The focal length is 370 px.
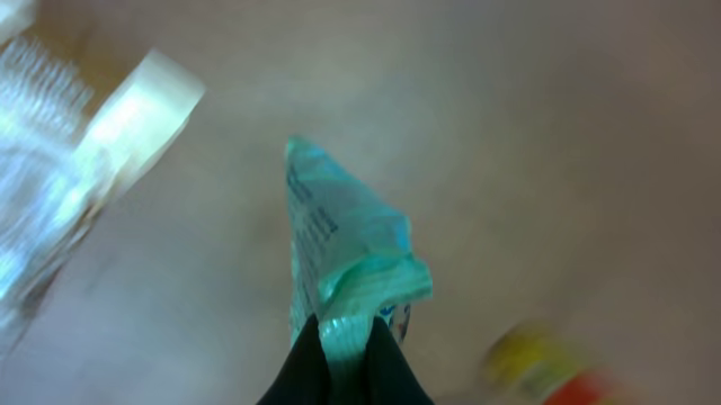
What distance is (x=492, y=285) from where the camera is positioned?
1.112 feet

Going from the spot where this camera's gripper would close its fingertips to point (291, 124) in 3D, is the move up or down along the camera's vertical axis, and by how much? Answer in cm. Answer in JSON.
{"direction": "up", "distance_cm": 9.6}

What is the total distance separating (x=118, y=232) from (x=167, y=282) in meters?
0.053

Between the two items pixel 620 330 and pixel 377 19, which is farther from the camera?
pixel 620 330

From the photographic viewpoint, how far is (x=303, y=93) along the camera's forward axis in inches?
11.41

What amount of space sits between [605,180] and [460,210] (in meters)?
0.149

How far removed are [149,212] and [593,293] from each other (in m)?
0.410

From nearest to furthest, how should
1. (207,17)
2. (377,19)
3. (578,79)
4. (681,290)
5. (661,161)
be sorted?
(207,17) < (377,19) < (578,79) < (661,161) < (681,290)

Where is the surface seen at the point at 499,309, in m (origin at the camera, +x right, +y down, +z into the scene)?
(0.134, 0.103, 0.344)

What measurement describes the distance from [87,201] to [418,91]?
0.865 ft

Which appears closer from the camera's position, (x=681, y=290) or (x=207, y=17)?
(x=207, y=17)

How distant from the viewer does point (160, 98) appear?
26.5cm

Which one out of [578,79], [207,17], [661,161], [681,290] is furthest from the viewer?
[681,290]

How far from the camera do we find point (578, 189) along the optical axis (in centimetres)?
34.1

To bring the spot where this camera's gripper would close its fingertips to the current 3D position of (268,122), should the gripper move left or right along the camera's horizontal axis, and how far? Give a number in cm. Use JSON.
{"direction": "left", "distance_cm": 7.0}

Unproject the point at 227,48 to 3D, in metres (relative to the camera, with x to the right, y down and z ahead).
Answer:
(-0.099, -0.116, 0.276)

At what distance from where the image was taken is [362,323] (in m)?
0.076

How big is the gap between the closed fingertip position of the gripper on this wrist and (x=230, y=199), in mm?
223

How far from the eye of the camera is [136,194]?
27.9 centimetres

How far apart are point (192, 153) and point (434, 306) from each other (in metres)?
0.243

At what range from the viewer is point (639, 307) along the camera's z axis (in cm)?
37.0

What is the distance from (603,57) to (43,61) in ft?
1.454

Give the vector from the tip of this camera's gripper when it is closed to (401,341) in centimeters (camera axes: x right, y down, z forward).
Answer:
(4.0, 9.1, 23.2)

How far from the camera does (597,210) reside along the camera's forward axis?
0.348m

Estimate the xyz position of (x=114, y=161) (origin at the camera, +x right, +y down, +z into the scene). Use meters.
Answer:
(-0.172, -0.028, 0.257)

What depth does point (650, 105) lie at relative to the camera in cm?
34.3
